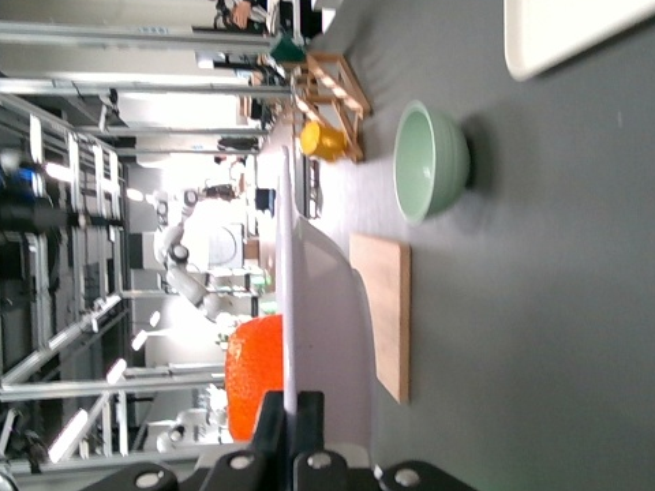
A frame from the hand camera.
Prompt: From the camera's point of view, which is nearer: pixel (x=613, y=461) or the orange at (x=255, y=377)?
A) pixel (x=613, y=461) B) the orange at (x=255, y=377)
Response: B)

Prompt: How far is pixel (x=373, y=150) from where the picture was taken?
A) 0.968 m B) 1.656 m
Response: A)

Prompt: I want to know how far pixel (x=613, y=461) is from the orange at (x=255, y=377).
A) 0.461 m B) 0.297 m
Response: B)

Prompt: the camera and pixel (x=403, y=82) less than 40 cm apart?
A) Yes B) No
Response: B)

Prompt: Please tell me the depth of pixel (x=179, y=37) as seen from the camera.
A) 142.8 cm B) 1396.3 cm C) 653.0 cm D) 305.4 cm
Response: A)

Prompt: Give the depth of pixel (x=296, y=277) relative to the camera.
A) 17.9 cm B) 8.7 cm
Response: A)

